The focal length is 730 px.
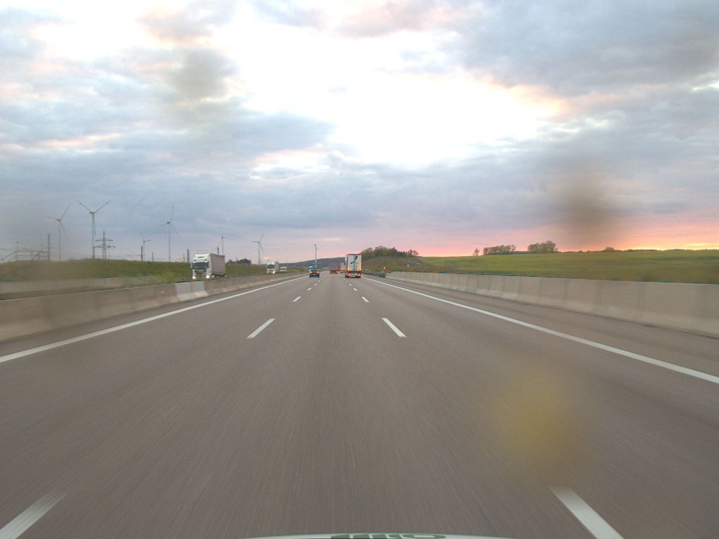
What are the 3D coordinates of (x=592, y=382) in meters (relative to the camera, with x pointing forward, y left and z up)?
(10.11, -3.22, -1.49)

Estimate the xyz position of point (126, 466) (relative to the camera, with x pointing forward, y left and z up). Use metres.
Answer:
(5.75, 1.85, -1.49)

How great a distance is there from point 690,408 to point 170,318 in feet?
58.2

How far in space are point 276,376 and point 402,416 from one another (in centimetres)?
336

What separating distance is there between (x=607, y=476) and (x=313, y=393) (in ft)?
14.2

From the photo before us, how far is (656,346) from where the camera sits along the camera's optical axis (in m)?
15.0

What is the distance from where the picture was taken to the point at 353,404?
8426 millimetres

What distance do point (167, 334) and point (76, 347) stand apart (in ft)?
9.74

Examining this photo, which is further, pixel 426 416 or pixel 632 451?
pixel 426 416

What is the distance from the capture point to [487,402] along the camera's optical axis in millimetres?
8552

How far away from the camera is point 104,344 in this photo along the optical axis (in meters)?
15.1

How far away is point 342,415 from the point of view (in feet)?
25.5

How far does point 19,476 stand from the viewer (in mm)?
5422

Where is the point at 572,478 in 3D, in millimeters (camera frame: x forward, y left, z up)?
(5542, -1619, -1512)

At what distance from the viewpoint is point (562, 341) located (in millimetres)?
15976

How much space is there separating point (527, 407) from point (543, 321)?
13881 millimetres

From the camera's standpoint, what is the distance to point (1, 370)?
36.1 ft

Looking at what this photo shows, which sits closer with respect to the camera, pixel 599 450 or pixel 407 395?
pixel 599 450

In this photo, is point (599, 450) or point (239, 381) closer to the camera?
point (599, 450)

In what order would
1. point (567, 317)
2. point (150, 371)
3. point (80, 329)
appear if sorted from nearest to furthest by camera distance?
point (150, 371)
point (80, 329)
point (567, 317)

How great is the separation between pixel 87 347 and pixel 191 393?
6363mm

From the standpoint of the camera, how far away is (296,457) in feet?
19.6

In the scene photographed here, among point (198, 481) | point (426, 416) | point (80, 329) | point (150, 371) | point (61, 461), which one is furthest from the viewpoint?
point (80, 329)
